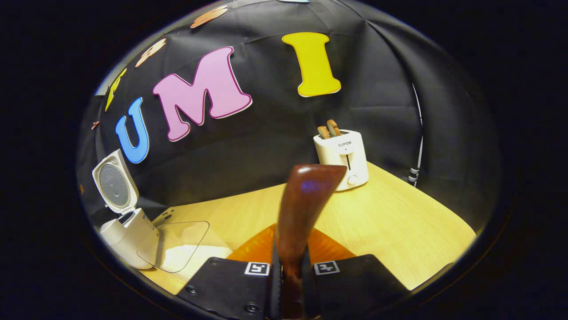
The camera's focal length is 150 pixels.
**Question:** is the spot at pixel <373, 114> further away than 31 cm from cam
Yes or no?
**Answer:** yes

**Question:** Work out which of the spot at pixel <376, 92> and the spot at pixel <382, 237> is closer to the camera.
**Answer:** The spot at pixel <382, 237> is closer.

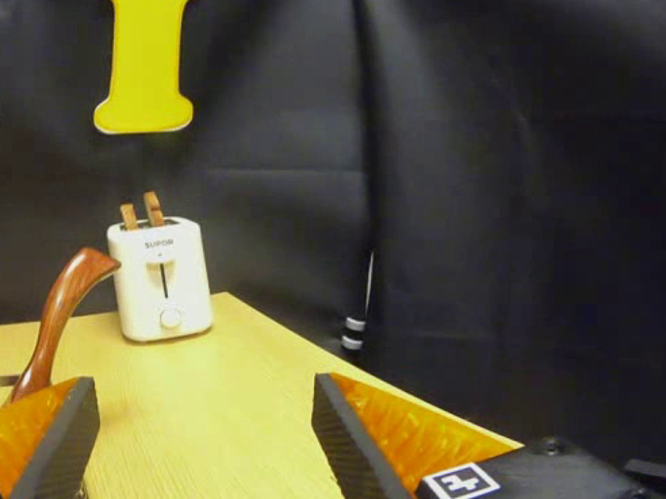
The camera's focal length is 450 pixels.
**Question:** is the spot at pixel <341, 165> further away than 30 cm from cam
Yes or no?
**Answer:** yes

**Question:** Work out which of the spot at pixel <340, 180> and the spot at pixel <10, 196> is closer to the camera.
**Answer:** The spot at pixel <10, 196> is closer.

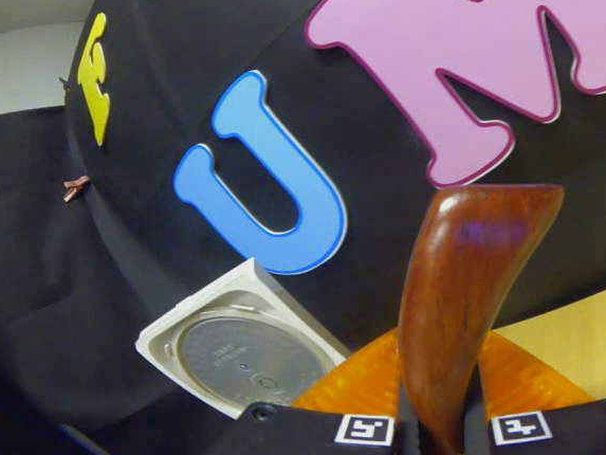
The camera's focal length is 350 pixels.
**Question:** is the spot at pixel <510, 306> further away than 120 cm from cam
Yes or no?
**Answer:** no

